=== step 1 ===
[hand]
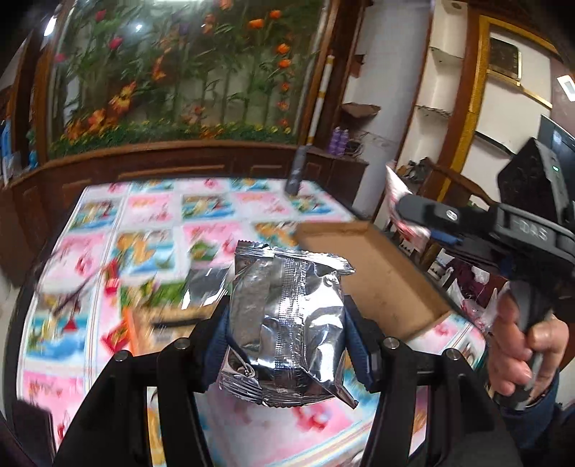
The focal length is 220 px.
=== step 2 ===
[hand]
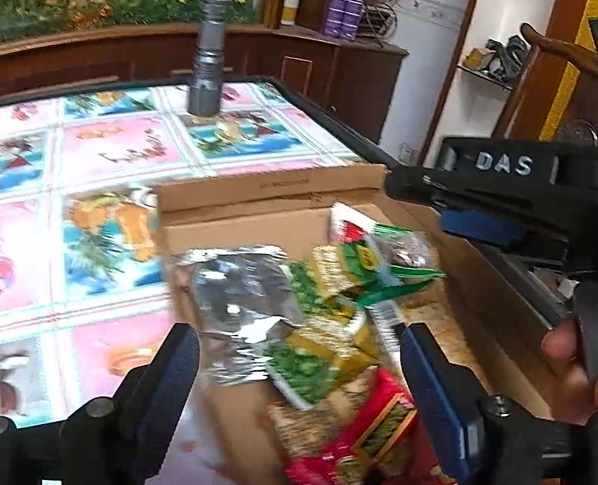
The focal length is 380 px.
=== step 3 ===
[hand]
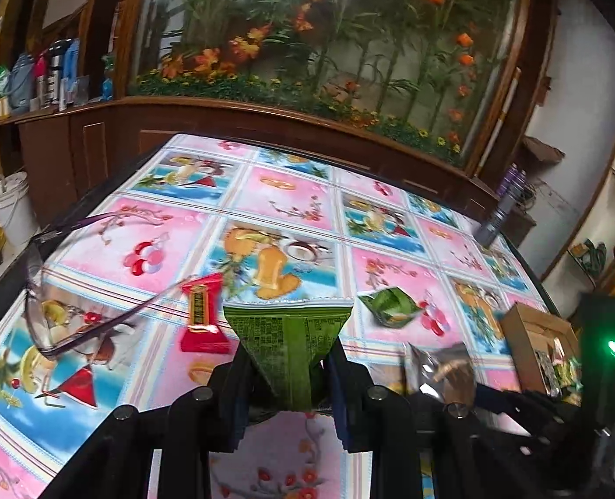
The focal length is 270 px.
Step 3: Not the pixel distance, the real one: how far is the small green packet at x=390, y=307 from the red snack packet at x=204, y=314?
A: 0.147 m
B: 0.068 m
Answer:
A: 0.147 m
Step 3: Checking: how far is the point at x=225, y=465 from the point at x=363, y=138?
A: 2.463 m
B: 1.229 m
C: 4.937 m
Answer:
B: 1.229 m
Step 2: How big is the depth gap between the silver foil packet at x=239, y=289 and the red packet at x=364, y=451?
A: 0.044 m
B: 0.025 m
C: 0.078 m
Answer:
C: 0.078 m
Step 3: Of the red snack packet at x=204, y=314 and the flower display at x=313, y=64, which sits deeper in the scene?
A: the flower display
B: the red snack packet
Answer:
A: the flower display
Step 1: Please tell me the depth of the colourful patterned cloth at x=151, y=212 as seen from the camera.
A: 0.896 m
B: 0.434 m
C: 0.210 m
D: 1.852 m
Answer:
B: 0.434 m
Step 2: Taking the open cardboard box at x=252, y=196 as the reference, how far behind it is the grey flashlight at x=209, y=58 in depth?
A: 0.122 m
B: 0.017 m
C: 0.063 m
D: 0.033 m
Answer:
A: 0.122 m
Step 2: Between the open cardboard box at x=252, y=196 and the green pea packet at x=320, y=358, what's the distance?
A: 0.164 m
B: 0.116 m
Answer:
A: 0.164 m
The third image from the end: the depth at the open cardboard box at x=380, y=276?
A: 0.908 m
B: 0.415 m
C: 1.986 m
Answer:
B: 0.415 m
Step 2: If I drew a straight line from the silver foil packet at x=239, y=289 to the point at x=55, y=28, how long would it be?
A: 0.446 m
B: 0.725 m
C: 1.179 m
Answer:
C: 1.179 m
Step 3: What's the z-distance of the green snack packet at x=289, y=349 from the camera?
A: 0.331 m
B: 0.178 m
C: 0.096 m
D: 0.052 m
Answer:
C: 0.096 m
